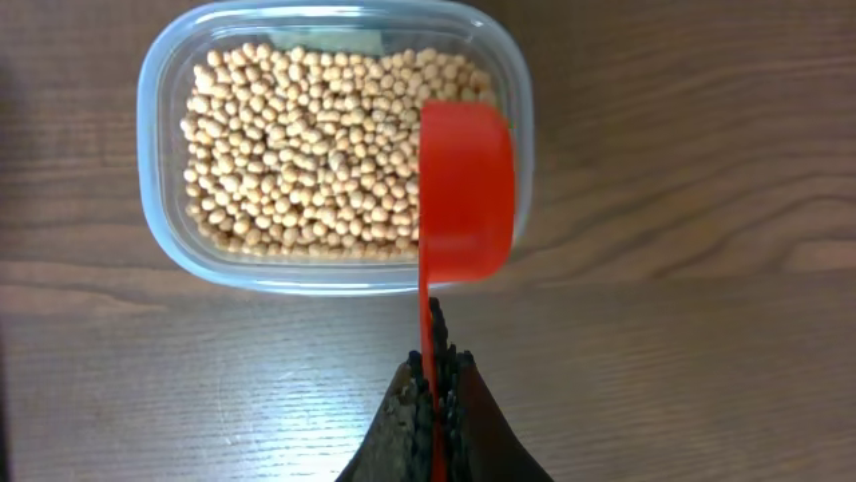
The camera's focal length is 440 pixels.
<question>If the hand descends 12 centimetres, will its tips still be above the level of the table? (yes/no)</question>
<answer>Yes</answer>
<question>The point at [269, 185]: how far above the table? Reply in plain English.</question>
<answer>The point at [269, 185] is 6 centimetres above the table.</answer>
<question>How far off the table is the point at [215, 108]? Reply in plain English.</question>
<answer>Relative to the table, the height of the point at [215, 108] is 6 centimetres.</answer>
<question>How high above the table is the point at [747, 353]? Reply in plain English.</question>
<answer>Measured up from the table, the point at [747, 353] is at 0 centimetres.</answer>
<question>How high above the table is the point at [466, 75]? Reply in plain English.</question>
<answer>Measured up from the table, the point at [466, 75] is at 5 centimetres.</answer>
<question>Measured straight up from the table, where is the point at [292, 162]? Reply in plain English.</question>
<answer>Measured up from the table, the point at [292, 162] is at 5 centimetres.</answer>
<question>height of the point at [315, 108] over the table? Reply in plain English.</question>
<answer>The point at [315, 108] is 5 centimetres above the table.</answer>
